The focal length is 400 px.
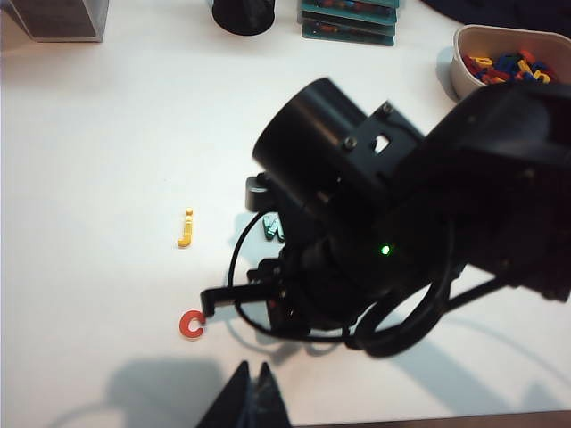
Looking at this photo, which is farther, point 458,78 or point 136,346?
point 458,78

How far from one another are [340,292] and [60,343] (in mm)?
261

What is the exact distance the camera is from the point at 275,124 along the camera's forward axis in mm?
187

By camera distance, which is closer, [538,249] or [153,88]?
[538,249]

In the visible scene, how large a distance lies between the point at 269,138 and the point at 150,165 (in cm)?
28.7

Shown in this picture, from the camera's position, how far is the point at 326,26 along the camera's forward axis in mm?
560

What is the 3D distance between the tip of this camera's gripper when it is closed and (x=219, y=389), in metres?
0.284

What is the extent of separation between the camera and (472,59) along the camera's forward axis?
562 mm

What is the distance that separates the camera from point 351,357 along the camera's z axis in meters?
0.377

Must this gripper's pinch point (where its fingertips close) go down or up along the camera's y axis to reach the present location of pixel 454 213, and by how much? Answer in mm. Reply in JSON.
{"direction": "up", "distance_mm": 38}

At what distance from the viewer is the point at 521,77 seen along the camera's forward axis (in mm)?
540

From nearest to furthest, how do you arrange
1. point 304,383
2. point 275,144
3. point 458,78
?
point 275,144, point 304,383, point 458,78

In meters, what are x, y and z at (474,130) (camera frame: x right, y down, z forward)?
(0.063, -0.029, 0.142)

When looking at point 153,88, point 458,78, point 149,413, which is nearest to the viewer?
point 149,413

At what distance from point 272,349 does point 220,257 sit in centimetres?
10.2

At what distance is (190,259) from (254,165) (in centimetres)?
12.9

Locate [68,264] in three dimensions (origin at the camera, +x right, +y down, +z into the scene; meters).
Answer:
(-0.210, 0.046, 0.381)

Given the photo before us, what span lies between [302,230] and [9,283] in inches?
11.06

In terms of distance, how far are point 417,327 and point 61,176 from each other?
1.282 feet

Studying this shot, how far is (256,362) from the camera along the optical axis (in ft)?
1.193

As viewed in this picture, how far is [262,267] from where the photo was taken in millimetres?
285

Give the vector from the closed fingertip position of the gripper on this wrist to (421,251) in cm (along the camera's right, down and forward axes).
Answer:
(6.0, -2.3, 6.5)

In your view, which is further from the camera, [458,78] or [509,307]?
[458,78]

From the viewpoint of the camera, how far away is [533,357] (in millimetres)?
401

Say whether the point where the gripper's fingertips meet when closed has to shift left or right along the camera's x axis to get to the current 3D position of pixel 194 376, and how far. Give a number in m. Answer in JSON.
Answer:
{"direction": "left", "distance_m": 0.076}

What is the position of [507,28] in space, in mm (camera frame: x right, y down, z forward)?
(305, -267, 579)

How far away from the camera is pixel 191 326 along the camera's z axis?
370 mm
